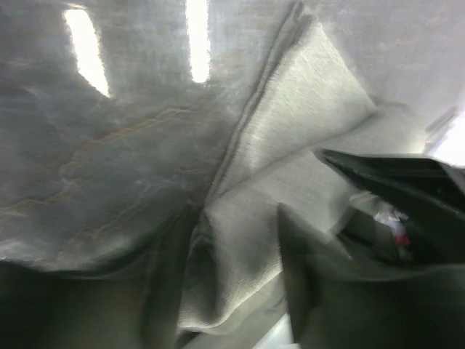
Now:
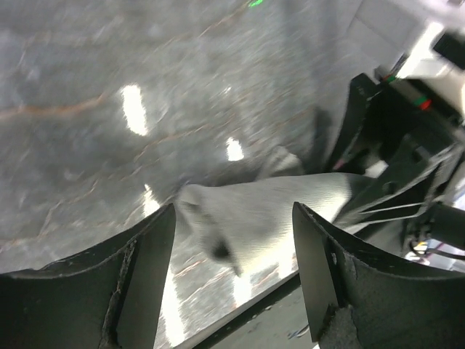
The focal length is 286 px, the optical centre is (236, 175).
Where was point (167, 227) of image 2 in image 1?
on the gripper
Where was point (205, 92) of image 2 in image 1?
[168, 60]
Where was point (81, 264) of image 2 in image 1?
on the gripper
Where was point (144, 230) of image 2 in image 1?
on the gripper
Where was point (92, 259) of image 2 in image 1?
on the gripper
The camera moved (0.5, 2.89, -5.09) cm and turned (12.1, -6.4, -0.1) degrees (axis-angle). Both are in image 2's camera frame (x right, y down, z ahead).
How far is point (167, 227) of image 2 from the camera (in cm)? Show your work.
Same point in image 1: it moves with the camera, so can't triangulate
Depth by eye: about 13.2 cm
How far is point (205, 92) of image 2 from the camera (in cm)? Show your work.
Same point in image 1: (168, 60)
Lens distortion: small
Without the rotation = (168, 60) rotated by (-12.1, 6.4, 0.1) degrees = (204, 127)
Disparity in y = 127 - 92 = 35 px
Pixels from centre = 127 - 175 = -48 px
Depth = (focal length * move down - pixels from centre * move ahead) / disparity = (286 * 2.89 - (-48) * (-5.09)) / 35 = (826.54 - 244.32) / 35 = 582.22 / 35 = 16.6 cm
